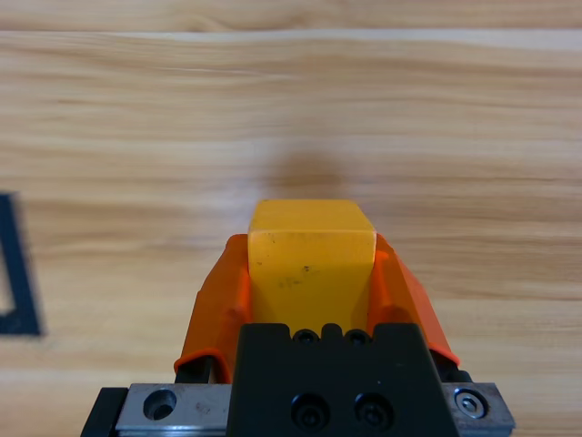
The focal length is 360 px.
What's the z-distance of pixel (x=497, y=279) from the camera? 22.5 centimeters
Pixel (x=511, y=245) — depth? 21.8 centimeters
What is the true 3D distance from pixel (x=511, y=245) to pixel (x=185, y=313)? 21.2 centimeters
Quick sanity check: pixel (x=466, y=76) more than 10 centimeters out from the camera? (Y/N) Y
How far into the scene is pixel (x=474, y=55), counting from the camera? 18.7 centimeters
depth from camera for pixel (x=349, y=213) 13.1 centimeters
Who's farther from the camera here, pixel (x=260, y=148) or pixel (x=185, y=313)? pixel (x=185, y=313)
